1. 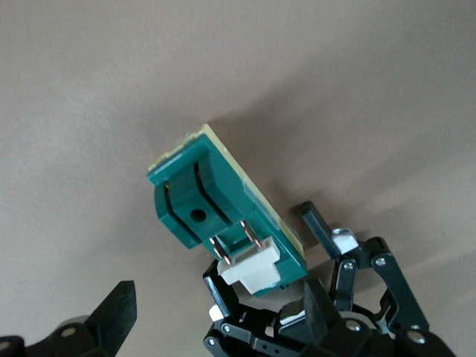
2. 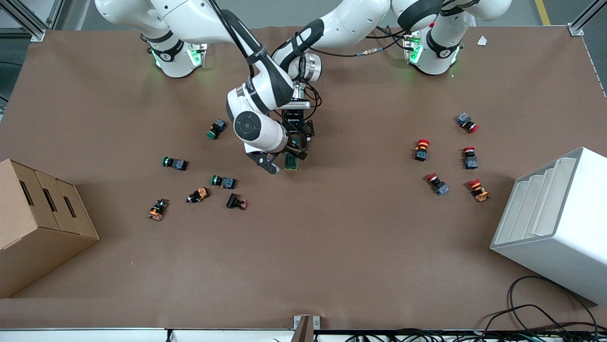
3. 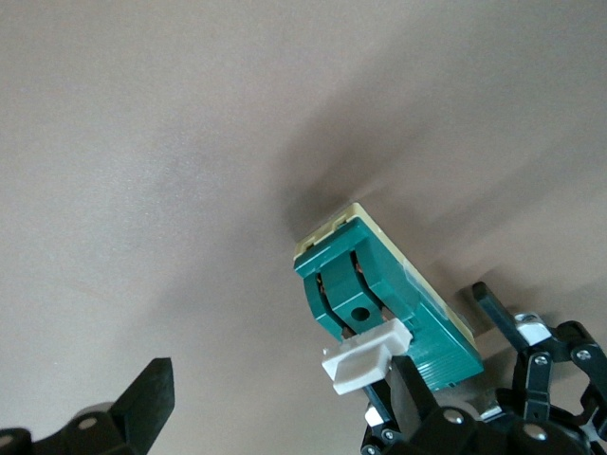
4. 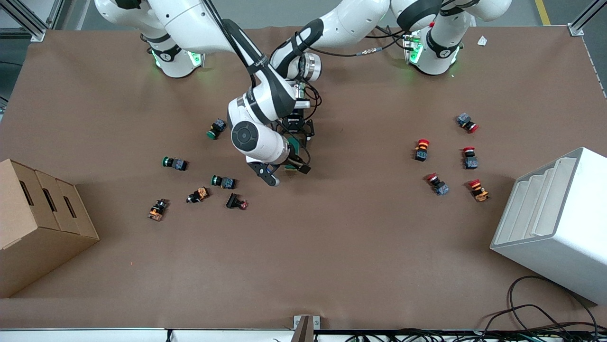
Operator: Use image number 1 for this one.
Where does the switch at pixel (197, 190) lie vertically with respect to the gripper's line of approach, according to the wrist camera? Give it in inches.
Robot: 2.2 in up
